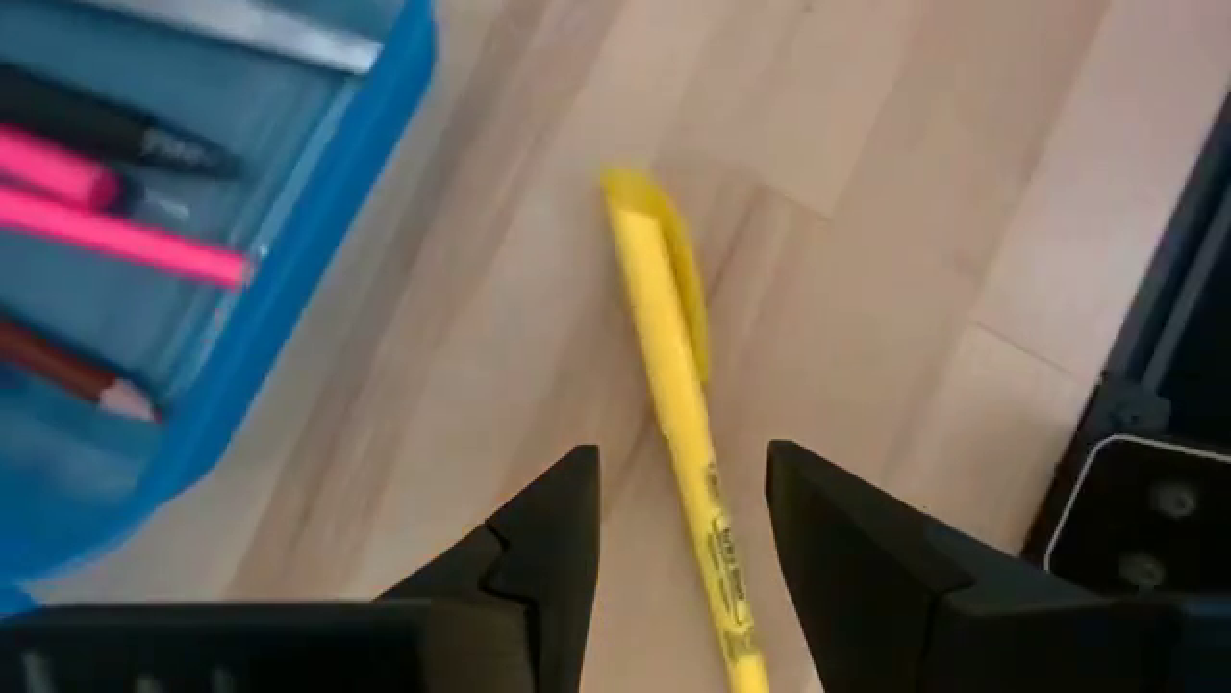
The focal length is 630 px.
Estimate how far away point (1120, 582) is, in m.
0.147
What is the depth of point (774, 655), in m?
0.154
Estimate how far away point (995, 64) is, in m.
0.158
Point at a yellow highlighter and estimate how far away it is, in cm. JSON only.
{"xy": [647, 222], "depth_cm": 13.6}
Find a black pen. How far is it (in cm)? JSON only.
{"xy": [104, 128], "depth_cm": 12.3}
